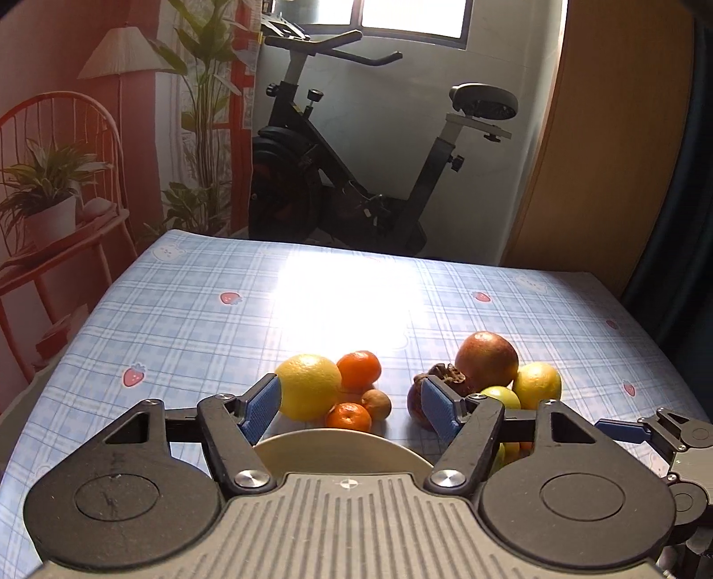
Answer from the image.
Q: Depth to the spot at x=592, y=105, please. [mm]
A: 431 millimeters
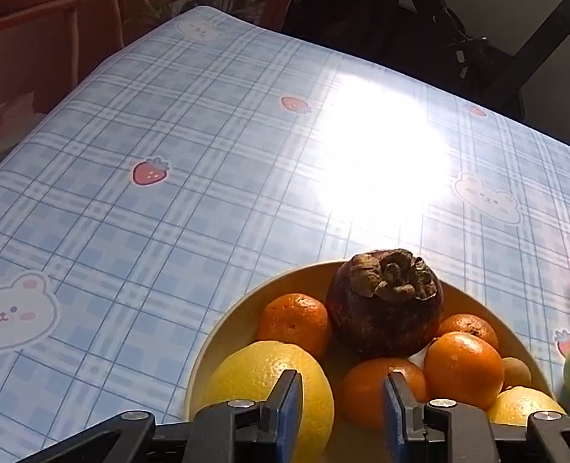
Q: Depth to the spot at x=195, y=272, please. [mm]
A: 276 millimeters
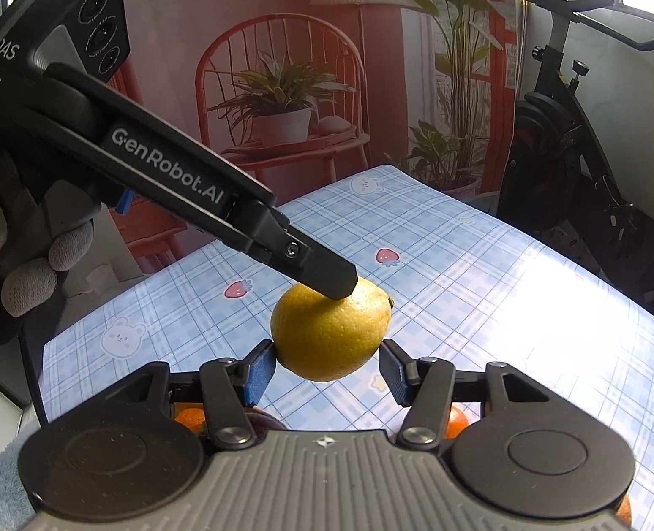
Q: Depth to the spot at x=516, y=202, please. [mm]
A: 963 millimeters
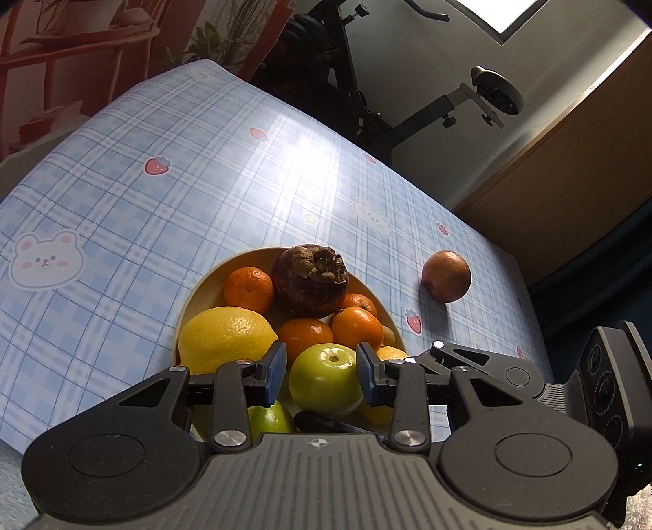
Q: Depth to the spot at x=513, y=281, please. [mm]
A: 603 millimeters
